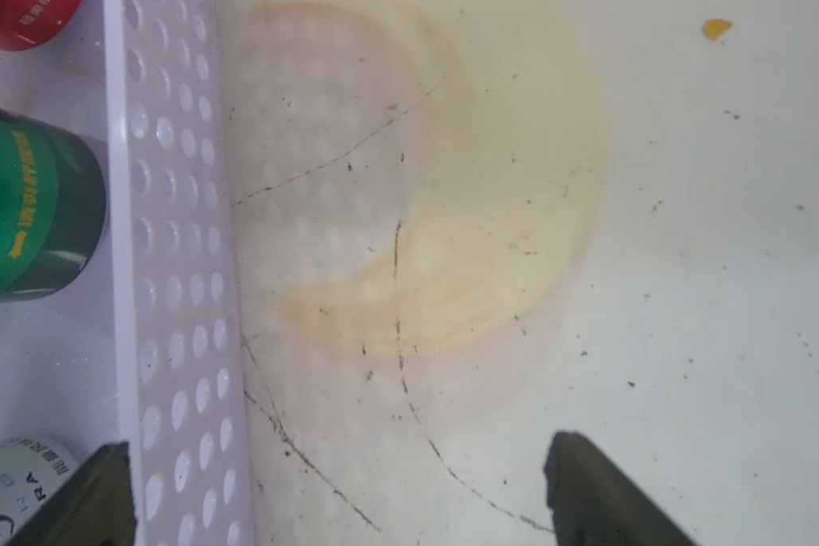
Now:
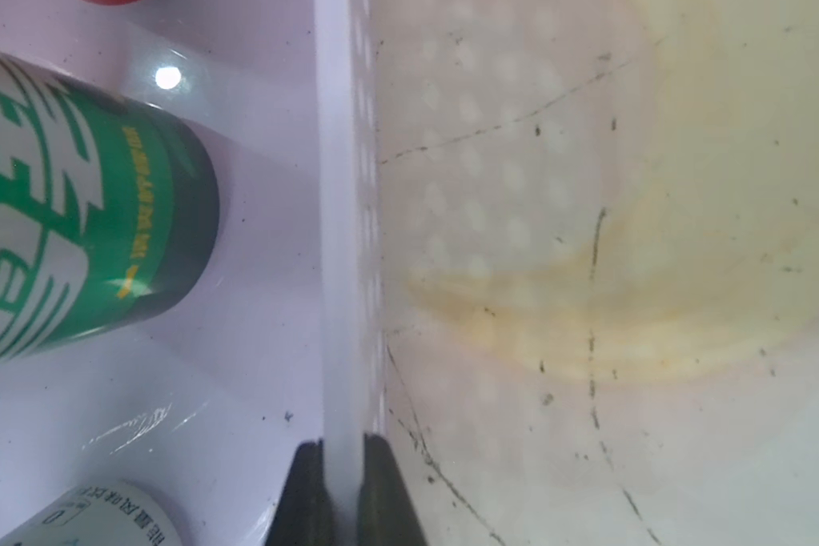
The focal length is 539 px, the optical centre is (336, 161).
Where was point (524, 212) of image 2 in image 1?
[344, 230]
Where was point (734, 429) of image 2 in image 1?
[502, 380]
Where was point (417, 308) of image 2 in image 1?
[269, 316]
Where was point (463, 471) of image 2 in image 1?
[311, 442]
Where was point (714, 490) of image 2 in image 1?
[491, 429]
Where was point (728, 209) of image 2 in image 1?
[485, 212]
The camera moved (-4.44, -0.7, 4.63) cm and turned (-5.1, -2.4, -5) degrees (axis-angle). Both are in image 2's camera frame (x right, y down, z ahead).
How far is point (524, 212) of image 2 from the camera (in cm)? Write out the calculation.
Same point in image 1: (344, 230)
Lens distortion: small
With the camera's turn undone = (344, 230) rotated by (5.1, 2.4, 5) degrees = (363, 183)
Disparity in x = 363 - 524 = -161 px
Pixels from centre = 363 - 336 = 27 px
Depth = (focal length × move right - pixels from centre × move ahead) / disparity = (539 × (-4.44) - 27 × 4.63) / (-161) = (-2393.16 - 125.01) / (-161) = -2518.17 / (-161) = 15.6 cm
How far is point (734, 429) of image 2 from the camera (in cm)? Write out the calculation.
Same point in image 1: (502, 380)
Lens distortion: small, but non-square pixels can throw off triangulation
Depth by eye ≈ 13.8 cm
